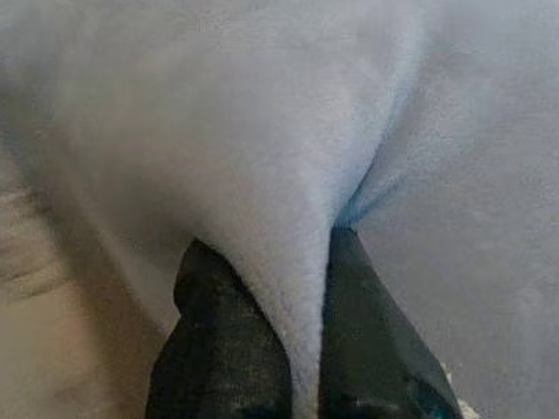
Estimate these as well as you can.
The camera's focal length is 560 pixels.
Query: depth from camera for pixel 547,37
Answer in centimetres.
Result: 13.0
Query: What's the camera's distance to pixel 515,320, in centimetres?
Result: 9.7
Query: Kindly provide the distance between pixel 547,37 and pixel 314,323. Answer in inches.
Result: 3.9
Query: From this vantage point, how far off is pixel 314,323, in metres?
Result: 0.066
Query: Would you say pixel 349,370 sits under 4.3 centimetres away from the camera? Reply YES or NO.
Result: NO
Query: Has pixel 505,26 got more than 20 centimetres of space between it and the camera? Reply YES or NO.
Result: NO
